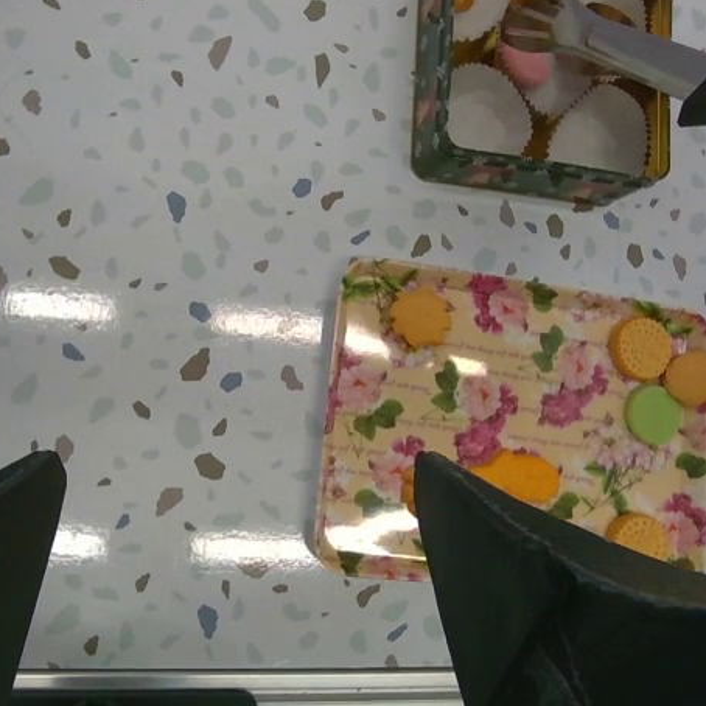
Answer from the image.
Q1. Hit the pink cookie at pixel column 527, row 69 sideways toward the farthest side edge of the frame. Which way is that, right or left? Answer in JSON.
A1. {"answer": "left"}

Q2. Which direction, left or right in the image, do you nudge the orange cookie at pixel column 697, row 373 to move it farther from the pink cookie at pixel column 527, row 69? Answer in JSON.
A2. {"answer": "right"}

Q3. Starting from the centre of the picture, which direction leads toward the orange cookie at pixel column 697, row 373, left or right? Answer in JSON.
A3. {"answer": "right"}

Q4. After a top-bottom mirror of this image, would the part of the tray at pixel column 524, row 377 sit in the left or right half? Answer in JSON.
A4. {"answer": "right"}

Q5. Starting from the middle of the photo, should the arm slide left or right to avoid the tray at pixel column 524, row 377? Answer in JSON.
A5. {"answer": "left"}

